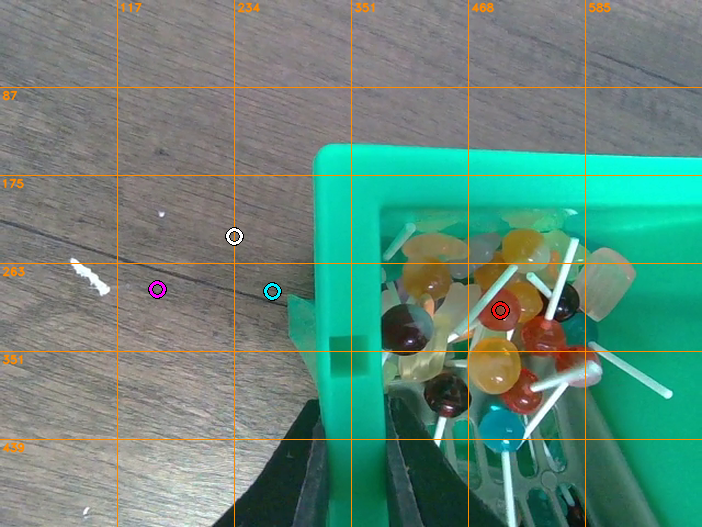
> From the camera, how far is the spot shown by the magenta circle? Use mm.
138 millimeters from the camera.
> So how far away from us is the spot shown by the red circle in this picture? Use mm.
The spot shown by the red circle sits about 132 millimeters away.
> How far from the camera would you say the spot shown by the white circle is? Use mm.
144 millimeters.
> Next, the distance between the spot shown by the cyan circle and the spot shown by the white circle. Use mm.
Roughly 22 millimeters.
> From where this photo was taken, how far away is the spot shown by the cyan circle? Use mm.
About 146 millimeters.
